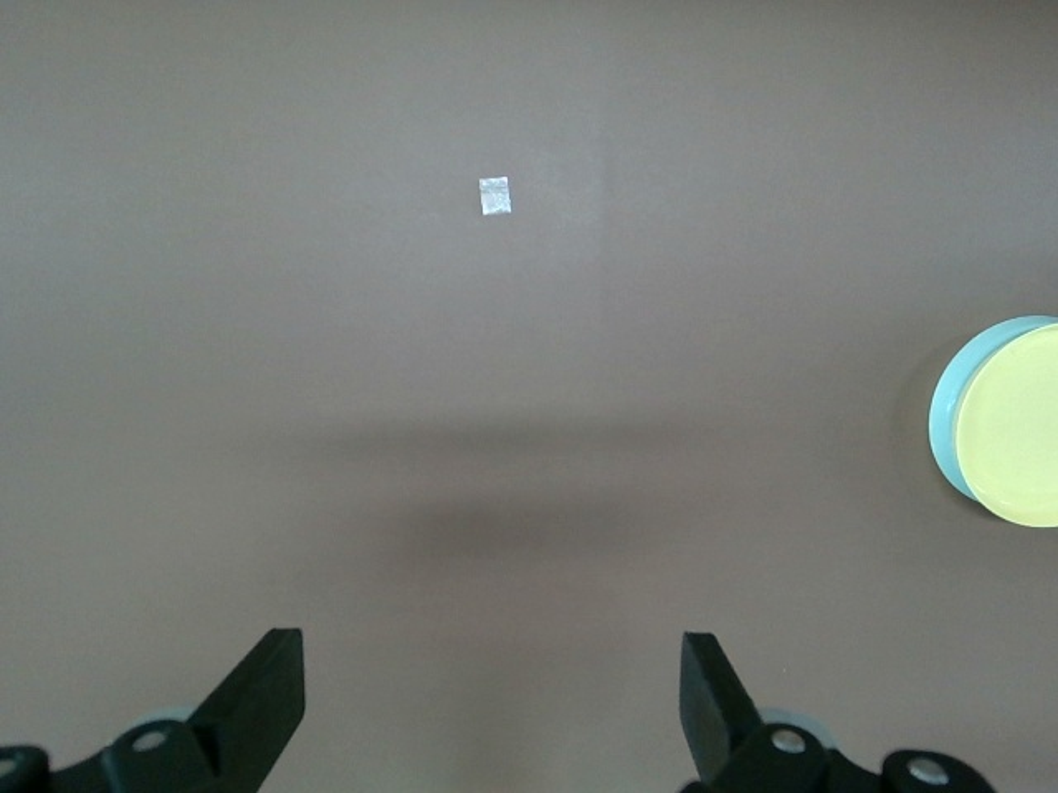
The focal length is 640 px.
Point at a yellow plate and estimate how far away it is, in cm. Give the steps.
Location: (1017, 427)
Edges: (1006, 346), (1006, 519)
Size in pixels = 519 − 346 = 173 px
Actual size ≈ 15.8 cm
Distance = focal length × actual size ÷ size in pixels = 640 × 15.8 ÷ 173 = 58.5 cm
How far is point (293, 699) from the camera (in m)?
0.145
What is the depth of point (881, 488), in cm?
60.0
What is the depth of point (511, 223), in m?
0.545
